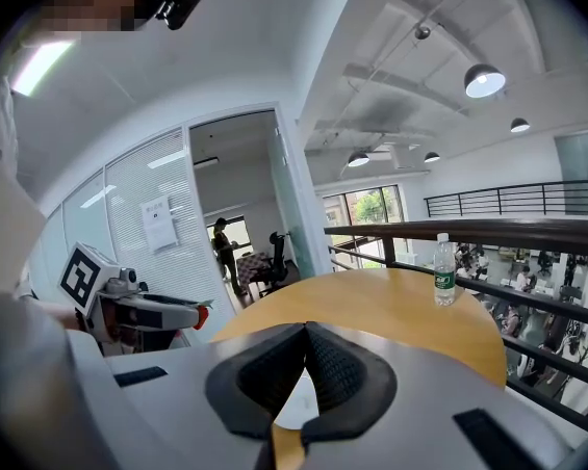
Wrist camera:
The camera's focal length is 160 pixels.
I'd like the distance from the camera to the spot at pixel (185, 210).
1.36 m

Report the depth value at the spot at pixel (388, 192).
6.01 m

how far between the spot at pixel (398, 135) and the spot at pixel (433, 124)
1.52 m

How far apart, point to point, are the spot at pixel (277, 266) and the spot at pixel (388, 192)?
6.03 m

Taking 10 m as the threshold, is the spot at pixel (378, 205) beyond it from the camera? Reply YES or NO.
NO

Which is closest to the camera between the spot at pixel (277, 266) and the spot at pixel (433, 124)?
the spot at pixel (277, 266)

